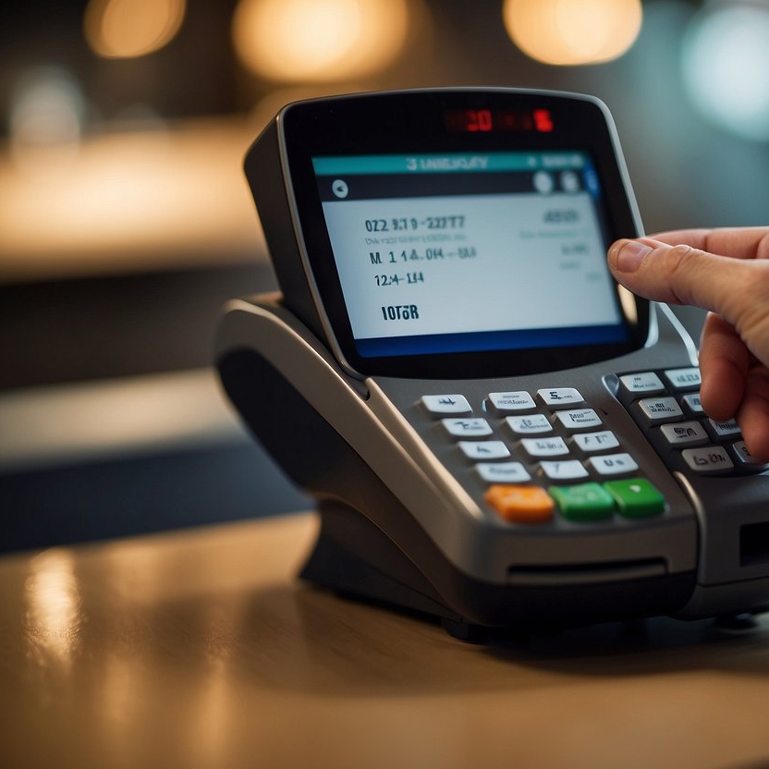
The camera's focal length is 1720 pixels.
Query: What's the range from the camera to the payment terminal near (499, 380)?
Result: 52.1 cm
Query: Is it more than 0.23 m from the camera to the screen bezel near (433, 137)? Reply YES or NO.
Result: YES
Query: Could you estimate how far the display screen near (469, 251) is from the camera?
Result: 54.7 cm
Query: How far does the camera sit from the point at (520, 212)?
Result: 55.9 cm
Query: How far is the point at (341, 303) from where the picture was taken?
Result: 52.0 cm
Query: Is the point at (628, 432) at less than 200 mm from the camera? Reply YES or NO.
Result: NO
